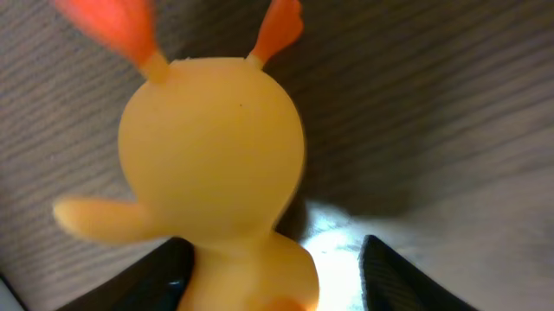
> In three-dimensional space, how far apart are the spot at pixel (28, 213) and the spot at pixel (322, 119)? In cm, please. A rough figure will do.
13 cm
> Which is closer to the camera if you compare the spot at pixel (393, 295) and the spot at pixel (527, 117)?
the spot at pixel (393, 295)
> need distance the spot at pixel (393, 295) to the spot at pixel (391, 178)
In cm, please. A rough figure will do.
5 cm
> Find the depth of the spot at pixel (28, 213). In cm, please. A rough figure will do.
12 cm
> How far off is the spot at pixel (486, 163) from whoever took this picture? In cm, please. A rough figure will do.
10 cm
> What is the depth value of the spot at pixel (53, 79)? In cm, please. A rough figure will do.
11 cm
